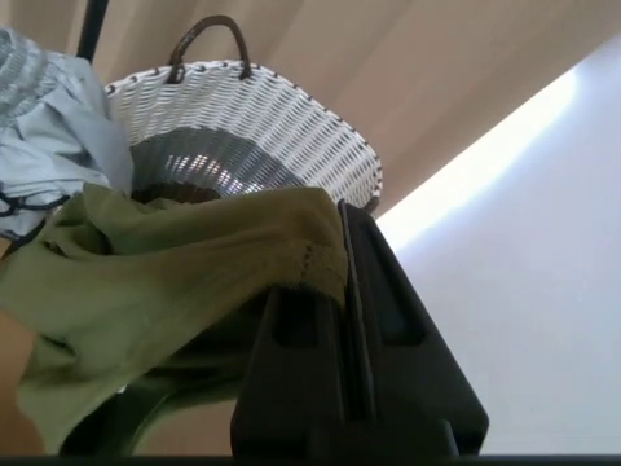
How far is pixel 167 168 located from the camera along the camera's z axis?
70.1 centimetres

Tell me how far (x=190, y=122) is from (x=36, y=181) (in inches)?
12.23

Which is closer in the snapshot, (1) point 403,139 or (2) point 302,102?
(2) point 302,102

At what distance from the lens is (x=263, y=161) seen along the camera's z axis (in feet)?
2.531

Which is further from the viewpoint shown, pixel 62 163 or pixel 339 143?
pixel 339 143

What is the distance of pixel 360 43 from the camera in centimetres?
82.0

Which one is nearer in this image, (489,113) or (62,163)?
(62,163)

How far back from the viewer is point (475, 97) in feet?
2.832

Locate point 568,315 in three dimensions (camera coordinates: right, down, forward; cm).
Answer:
(42.5, 13.5, 69.5)

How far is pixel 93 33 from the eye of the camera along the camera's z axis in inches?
20.02

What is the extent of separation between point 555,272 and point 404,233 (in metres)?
0.383

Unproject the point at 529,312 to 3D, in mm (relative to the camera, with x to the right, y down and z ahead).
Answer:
(385, 140, 740)

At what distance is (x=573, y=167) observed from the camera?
2.445ft

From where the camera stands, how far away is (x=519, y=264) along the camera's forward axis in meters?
0.779

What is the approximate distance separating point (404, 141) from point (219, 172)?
0.452m

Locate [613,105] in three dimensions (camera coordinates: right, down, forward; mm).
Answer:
(518, -218, 720)

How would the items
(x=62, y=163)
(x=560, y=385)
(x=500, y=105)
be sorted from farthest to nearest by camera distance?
(x=500, y=105)
(x=560, y=385)
(x=62, y=163)

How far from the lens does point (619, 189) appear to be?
679 mm

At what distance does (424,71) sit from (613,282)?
20.03 inches

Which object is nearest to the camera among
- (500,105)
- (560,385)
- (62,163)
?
(62,163)

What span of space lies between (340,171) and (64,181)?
1.502 feet

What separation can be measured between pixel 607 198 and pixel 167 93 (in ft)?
2.304

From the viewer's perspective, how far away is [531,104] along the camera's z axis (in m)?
0.833
